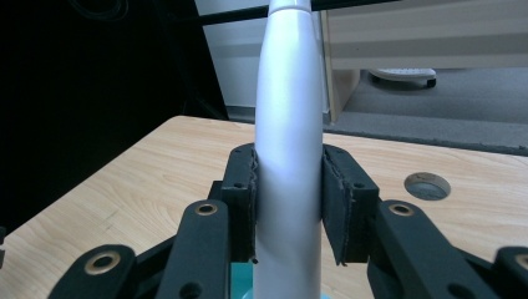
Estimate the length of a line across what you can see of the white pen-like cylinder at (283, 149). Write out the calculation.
Physical size ~ 2.3 cm
Edge pixels: (255, 149), (321, 150)
Apparent size = sqrt((321 - 255)**2 + (150 - 149)**2) = 66 px
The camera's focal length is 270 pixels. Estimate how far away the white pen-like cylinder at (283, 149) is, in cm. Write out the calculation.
Depth = focal length * physical size / apparent size = 270 * 2.3 / 66 = 9.4 cm
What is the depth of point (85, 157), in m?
1.048
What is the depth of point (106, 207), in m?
0.434
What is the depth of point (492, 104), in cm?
134.4
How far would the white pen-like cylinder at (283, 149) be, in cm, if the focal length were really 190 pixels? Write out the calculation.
Depth = focal length * physical size / apparent size = 190 * 2.3 / 66 = 6.6 cm
